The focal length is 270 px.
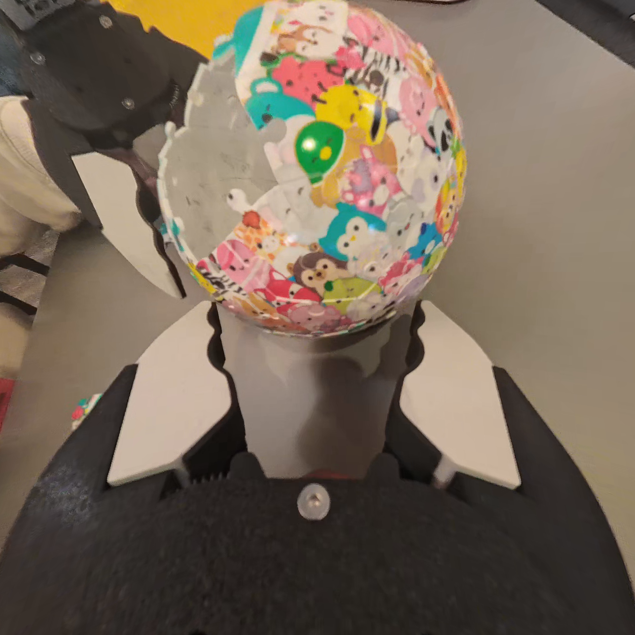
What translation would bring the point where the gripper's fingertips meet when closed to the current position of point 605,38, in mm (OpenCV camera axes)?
(199, -183, 40)

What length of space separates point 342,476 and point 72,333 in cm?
30.7

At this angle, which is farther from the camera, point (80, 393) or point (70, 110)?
point (80, 393)

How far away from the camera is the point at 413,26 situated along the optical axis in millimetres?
262

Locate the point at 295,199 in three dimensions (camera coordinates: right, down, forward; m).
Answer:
(-0.006, -0.031, 0.071)

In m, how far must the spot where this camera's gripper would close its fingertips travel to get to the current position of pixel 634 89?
0.236

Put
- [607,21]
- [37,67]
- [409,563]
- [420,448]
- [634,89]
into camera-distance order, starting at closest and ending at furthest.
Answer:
[409,563] < [420,448] < [37,67] < [634,89] < [607,21]

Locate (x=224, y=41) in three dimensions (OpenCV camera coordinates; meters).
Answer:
(-0.026, -0.078, 0.075)

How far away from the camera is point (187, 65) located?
0.159 metres

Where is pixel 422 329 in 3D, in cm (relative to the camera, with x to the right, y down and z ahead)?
(4.0, 0.5, 10.1)

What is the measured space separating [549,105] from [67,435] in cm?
44.7

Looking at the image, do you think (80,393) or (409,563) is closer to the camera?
(409,563)

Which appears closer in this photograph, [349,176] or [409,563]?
[409,563]

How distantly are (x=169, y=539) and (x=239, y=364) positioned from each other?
0.502 feet

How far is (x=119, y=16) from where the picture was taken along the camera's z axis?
0.146m

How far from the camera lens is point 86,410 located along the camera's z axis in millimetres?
222

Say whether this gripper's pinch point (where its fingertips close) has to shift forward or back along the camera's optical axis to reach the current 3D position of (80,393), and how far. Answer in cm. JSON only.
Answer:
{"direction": "forward", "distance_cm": 9.7}

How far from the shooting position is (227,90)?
0.230ft

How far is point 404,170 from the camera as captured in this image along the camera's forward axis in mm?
73

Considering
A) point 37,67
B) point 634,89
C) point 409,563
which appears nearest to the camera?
point 409,563

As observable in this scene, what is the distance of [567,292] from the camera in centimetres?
13.9

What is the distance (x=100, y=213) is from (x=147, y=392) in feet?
0.438

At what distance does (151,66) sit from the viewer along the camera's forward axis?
0.495 feet

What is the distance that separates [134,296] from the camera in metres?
0.265

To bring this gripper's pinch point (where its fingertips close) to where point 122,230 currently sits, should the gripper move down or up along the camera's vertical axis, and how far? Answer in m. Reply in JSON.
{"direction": "up", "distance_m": 0.041}

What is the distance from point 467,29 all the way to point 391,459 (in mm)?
353

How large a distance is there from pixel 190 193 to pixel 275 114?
3.3 centimetres
